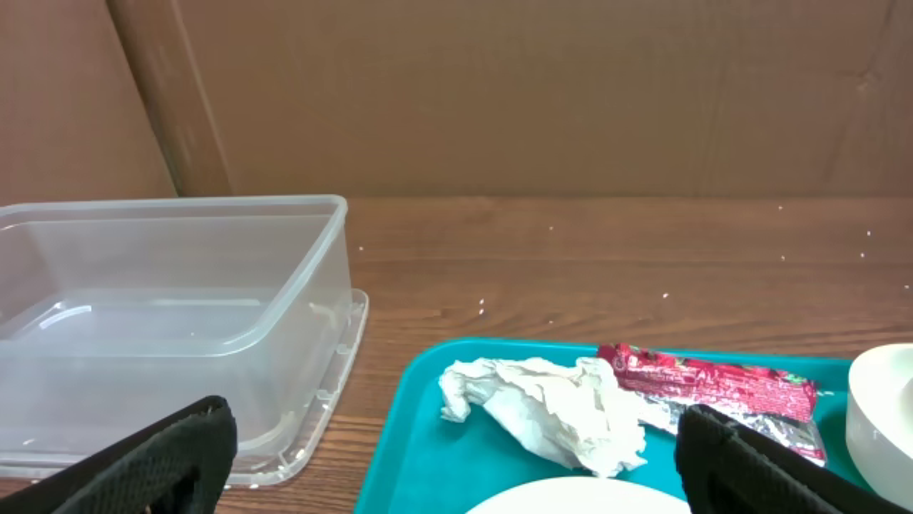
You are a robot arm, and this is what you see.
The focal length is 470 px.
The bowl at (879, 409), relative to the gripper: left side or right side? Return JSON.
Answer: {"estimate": "right"}
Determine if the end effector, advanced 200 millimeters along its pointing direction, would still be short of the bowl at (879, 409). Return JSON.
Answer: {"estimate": false}
